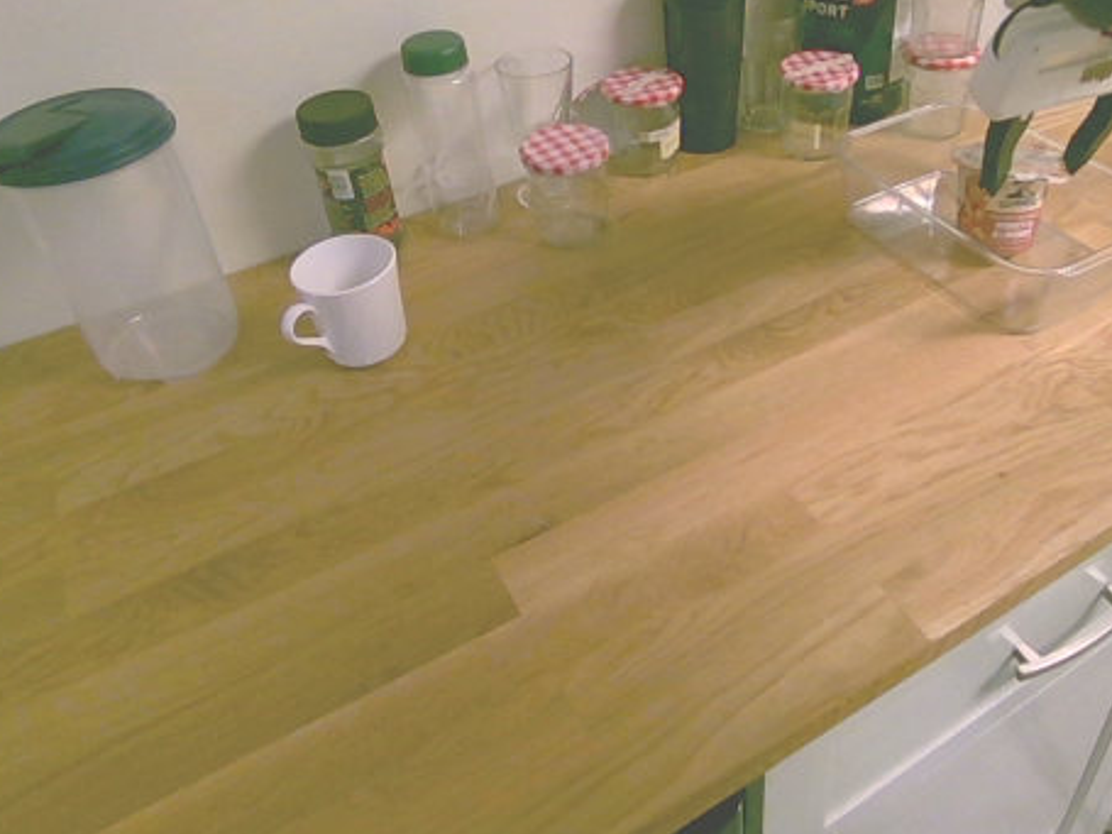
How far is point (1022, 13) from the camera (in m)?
0.665
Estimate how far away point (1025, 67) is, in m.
0.684
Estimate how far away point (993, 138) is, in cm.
77.5
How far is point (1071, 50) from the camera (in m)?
0.695
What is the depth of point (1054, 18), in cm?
67.9
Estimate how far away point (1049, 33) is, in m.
0.669
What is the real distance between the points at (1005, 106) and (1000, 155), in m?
0.073
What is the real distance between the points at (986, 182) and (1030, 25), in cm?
16.8
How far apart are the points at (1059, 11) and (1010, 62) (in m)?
0.114
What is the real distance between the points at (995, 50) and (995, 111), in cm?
4.8
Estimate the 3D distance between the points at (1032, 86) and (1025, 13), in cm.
6.2
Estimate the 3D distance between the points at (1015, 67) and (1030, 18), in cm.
3.4
